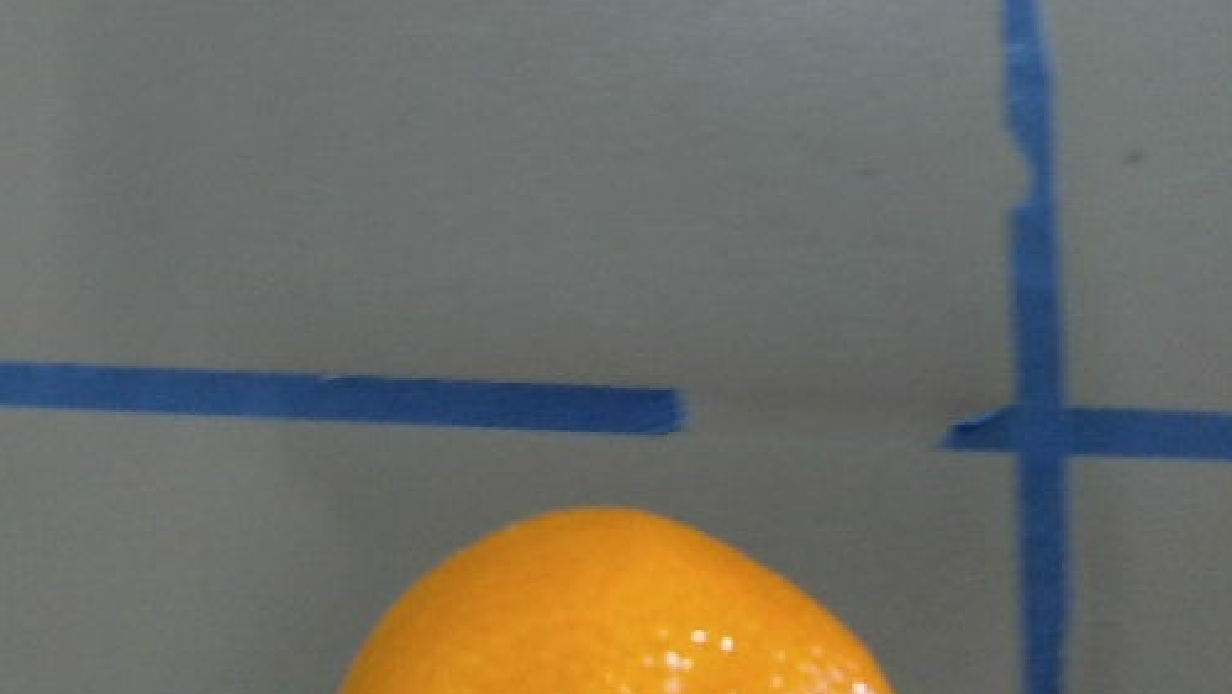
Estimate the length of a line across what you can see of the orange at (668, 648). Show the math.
Real size ≈ 7.1 cm
Endpoints: (364, 648), (865, 648)
Size in the image = 865 - 364 = 501 px
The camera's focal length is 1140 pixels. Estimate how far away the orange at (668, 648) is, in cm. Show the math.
Distance = focal length · real size / size in the image = 1140 · 7.1 / 501 = 16.2 cm
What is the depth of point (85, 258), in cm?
25.4
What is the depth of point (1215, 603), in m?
0.23
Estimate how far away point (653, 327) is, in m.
0.24
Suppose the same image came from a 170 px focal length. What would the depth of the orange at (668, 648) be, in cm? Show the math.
Distance = focal length · real size / size in the image = 170 · 7.1 / 501 = 2.4 cm
